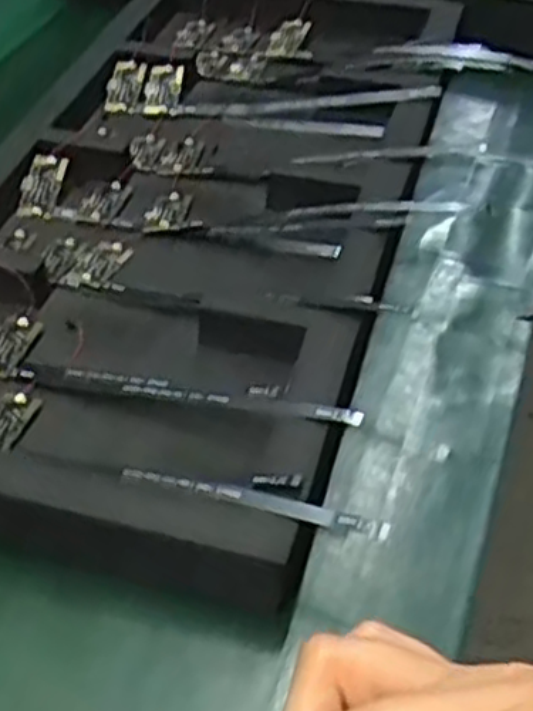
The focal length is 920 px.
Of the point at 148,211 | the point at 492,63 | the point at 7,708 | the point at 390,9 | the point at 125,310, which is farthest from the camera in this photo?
the point at 390,9

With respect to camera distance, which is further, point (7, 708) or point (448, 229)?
point (448, 229)

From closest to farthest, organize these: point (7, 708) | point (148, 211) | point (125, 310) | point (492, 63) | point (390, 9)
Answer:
1. point (7, 708)
2. point (125, 310)
3. point (148, 211)
4. point (492, 63)
5. point (390, 9)

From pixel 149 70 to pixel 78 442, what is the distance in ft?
0.97

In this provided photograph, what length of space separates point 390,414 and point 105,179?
0.21 meters

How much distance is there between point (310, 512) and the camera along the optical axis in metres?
0.32

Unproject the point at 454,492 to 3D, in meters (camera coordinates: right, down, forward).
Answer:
(0.075, 0.055, 0.376)

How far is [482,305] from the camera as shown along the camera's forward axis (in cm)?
46.8

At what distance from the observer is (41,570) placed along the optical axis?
335 millimetres

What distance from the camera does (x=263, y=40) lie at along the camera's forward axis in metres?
0.63

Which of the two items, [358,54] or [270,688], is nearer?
[270,688]

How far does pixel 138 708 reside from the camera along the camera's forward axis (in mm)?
301

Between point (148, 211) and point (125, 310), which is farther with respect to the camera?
point (148, 211)

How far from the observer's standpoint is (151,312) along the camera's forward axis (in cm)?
43.2

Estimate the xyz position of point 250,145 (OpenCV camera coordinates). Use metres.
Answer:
(-0.010, -0.121, 0.540)

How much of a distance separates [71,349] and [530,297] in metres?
0.23

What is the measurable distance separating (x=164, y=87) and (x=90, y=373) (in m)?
0.24

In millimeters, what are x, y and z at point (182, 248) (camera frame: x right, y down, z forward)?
(-43, -54, 469)

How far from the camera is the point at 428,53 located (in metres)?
0.58

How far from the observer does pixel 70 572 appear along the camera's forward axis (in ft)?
1.10

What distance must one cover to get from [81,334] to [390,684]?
0.25 meters

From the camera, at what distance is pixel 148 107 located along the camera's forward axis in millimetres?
567

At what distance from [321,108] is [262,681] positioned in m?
0.36
